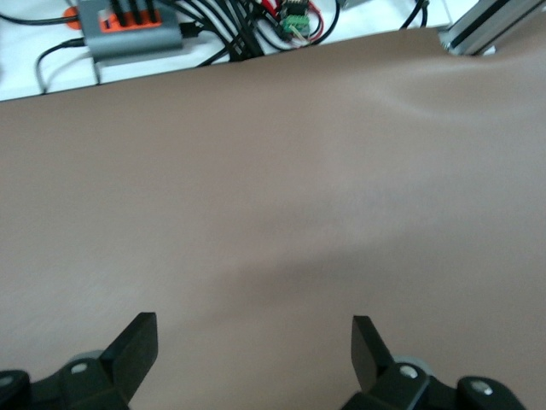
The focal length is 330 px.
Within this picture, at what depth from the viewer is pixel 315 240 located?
35.5cm

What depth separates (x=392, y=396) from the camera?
3.48 inches

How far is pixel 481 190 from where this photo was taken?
398 mm

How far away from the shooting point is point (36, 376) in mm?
293

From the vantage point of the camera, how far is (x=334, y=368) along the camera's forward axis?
337 millimetres

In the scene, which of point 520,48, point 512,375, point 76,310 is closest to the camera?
point 76,310

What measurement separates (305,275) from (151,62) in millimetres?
285

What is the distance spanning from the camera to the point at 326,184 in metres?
0.366

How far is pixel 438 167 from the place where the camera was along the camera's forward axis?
1.290ft

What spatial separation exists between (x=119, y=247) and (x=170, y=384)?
139 millimetres

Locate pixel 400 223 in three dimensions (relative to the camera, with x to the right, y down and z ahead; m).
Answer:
(0.141, 0.017, 0.374)

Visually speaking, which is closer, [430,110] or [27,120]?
[27,120]

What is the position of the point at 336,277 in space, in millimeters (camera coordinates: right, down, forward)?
(65, 73, 352)

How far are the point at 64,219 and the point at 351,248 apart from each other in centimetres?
29.1

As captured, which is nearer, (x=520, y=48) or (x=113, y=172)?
(x=113, y=172)

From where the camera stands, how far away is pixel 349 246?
36.0 cm

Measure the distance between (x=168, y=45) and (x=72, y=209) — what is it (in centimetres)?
19.6
